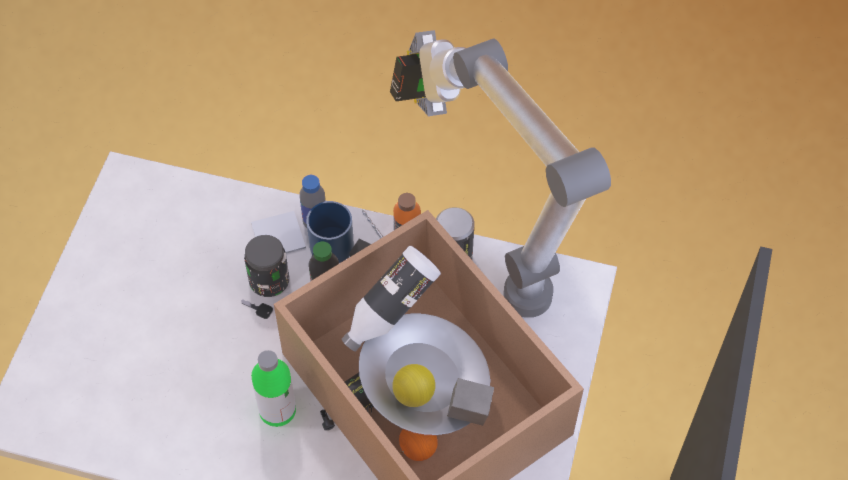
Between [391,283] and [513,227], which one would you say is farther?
[513,227]

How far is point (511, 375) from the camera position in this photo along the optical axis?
2.35 meters

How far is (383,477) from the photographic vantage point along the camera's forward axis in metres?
2.21

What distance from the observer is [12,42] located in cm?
379.1

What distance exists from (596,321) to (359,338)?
0.44 meters

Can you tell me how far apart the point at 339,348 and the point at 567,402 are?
42.7 centimetres

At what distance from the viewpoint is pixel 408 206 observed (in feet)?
7.87

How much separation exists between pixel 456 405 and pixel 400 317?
0.17 meters

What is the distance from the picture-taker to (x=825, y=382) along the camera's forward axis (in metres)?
3.27

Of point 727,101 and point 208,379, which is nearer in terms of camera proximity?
point 208,379

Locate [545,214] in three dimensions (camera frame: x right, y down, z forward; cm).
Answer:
(18.0, -3.8, 210.2)

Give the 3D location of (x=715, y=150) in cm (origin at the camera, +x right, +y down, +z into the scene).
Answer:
(74.1, -22.8, 361.3)

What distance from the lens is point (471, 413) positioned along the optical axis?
2173 mm

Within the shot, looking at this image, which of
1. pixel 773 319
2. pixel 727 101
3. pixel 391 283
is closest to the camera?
pixel 391 283

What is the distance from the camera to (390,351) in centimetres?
225.4

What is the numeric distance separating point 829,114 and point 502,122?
0.85 m

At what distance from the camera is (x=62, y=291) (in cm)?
243.3
